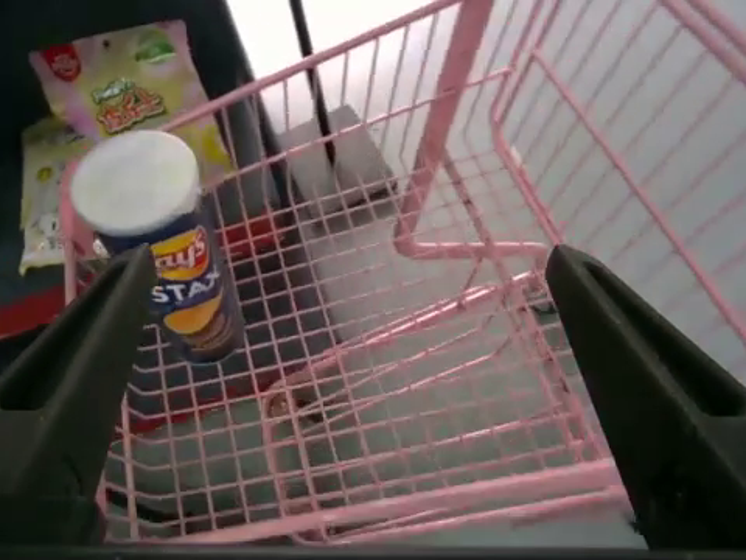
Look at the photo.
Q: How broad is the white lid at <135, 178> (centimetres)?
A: about 6.7 centimetres
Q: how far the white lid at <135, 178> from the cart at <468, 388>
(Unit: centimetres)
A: about 80.7 centimetres
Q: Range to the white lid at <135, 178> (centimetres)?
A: about 27.6 centimetres
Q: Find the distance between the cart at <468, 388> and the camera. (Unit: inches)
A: about 37.0 inches
